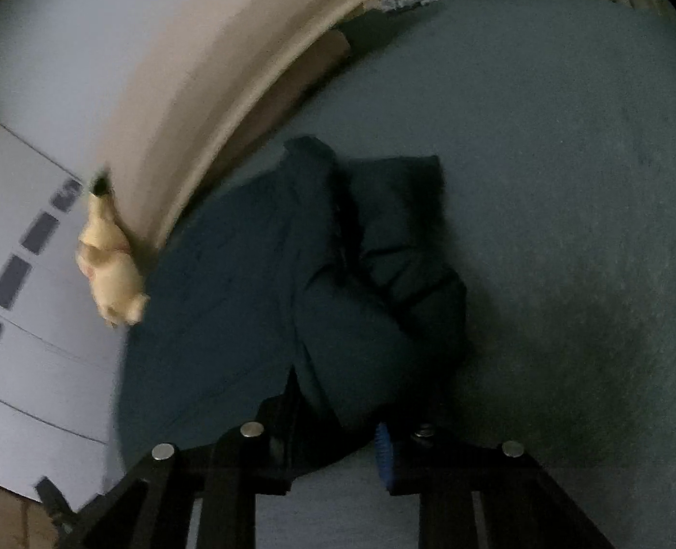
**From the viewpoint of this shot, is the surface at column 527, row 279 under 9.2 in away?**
yes

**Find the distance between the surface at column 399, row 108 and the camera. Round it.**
11 in

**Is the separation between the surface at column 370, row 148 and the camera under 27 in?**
yes

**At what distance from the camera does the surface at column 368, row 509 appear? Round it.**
5 in

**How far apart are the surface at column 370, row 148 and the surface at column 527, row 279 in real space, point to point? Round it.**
8 in

